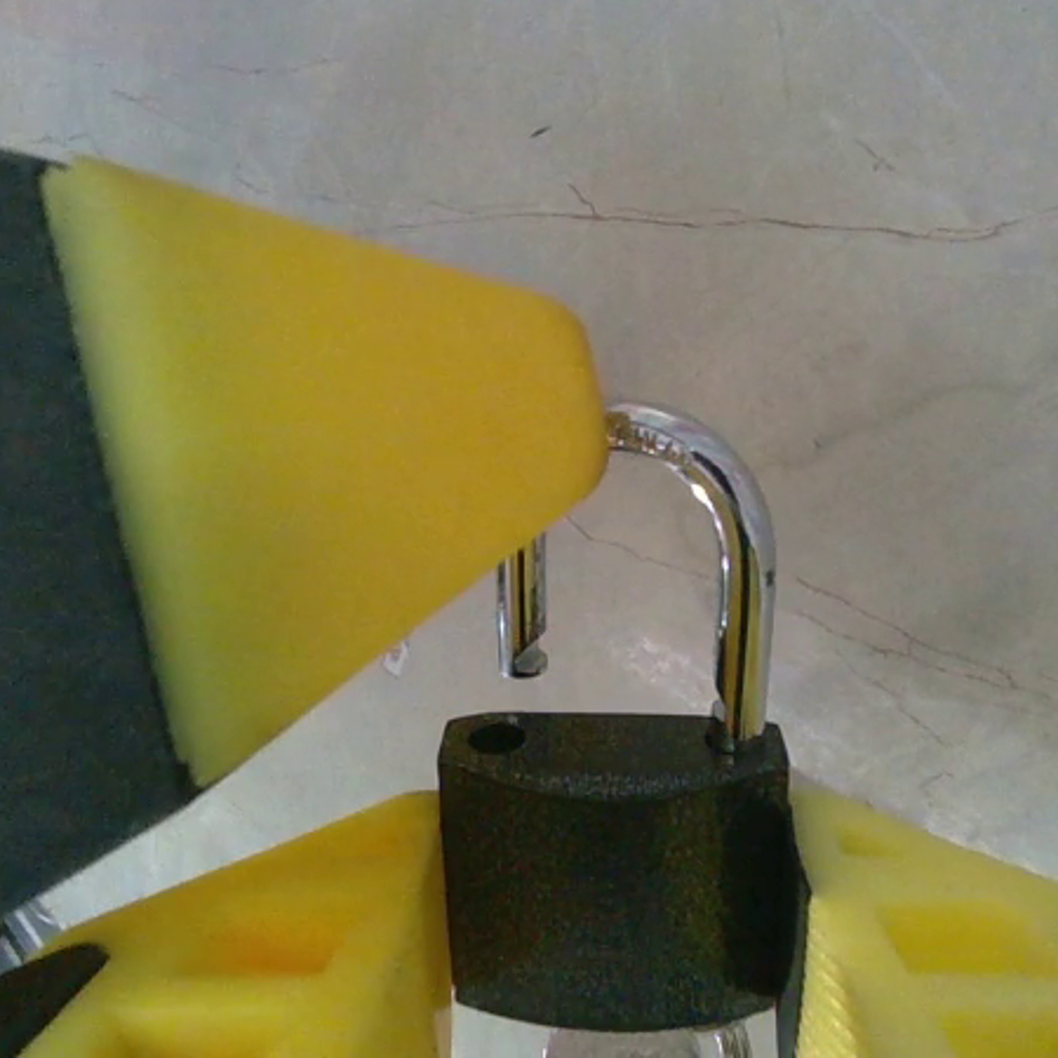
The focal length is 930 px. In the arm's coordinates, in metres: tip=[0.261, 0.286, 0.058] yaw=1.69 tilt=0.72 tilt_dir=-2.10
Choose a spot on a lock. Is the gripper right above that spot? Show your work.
Lock: at (610, 871)
Spot straight below the gripper: (612, 845)
Gap right in the picture ≈ 0.009 m
Gap up in the picture ≈ 0.004 m
Picture right, in the arm's axes = (cos(yaw), sin(yaw)) = (cos(1.69), sin(1.69)) = (-0.119, 0.993)
Picture up, in the arm's axes = (-sin(yaw), cos(yaw)) = (-0.993, -0.119)
Move = gap right · picture right + gap up · picture up = 0.009 · (-0.119, 0.993) + 0.004 · (-0.993, -0.119) = (-0.005, 0.008) m
Target = tip + move = (0.261, 0.286) + (-0.005, 0.008) = (0.256, 0.294) m
Length of the move = √((-0.005)² + 0.008²) = 0.009 m
Lined up (within 0.02 m)? 0.009 < 0.02, so yes
